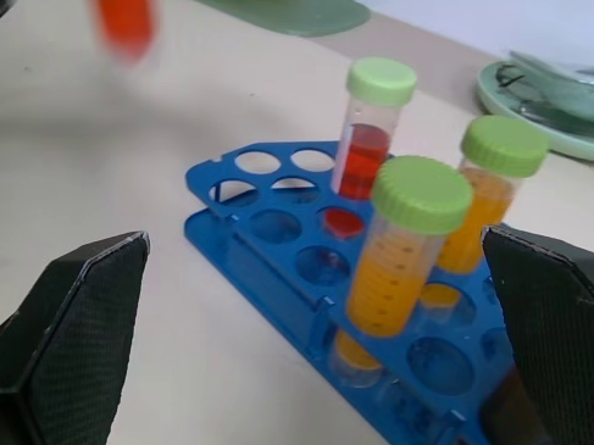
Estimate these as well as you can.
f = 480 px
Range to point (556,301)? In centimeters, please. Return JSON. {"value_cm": 7.8}
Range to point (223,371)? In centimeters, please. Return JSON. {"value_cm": 23.4}
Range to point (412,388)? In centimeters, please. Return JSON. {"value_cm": 19.1}
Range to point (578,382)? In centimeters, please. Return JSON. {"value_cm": 7.3}
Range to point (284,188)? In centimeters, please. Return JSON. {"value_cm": 30.1}
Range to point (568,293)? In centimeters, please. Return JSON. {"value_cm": 7.5}
